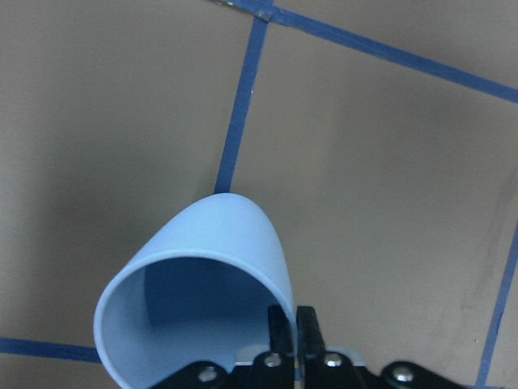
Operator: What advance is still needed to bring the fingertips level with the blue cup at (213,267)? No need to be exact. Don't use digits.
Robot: eight centimetres
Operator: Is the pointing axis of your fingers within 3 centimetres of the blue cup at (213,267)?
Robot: no
